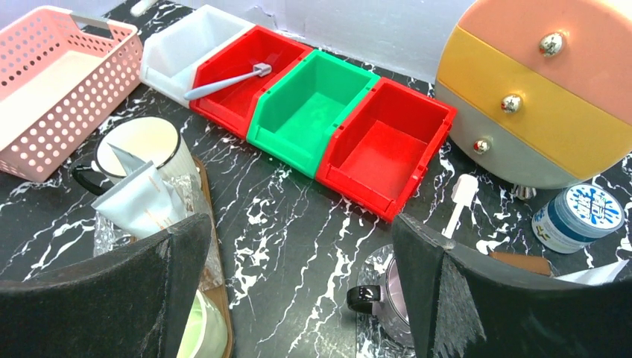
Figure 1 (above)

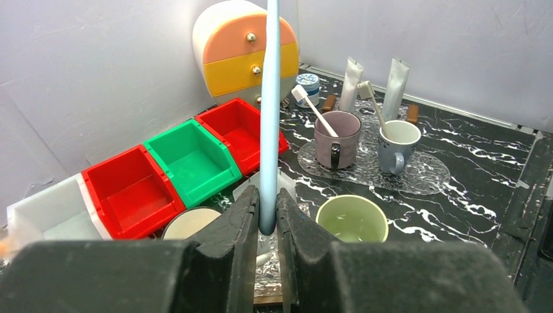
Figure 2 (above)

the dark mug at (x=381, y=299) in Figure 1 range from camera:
0.300 m.
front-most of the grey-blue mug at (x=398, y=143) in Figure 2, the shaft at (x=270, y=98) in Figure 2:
The shaft.
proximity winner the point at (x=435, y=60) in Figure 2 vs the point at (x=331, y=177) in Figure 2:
The point at (x=331, y=177) in Figure 2.
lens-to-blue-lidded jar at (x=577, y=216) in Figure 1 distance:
0.364 m.
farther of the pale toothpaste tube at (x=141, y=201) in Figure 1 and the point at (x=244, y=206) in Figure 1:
The point at (x=244, y=206) in Figure 1.
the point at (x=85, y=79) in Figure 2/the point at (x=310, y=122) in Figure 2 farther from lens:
The point at (x=310, y=122) in Figure 2.
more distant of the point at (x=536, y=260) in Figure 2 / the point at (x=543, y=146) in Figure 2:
The point at (x=543, y=146) in Figure 2.
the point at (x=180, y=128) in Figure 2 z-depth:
0.600 m.
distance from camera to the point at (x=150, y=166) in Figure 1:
0.241 m.
